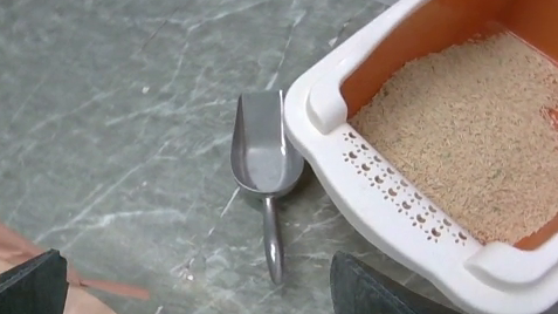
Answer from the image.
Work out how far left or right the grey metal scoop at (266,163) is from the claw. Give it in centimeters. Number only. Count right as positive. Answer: 6.5
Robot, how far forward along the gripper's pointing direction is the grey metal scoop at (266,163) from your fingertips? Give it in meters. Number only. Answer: 0.300
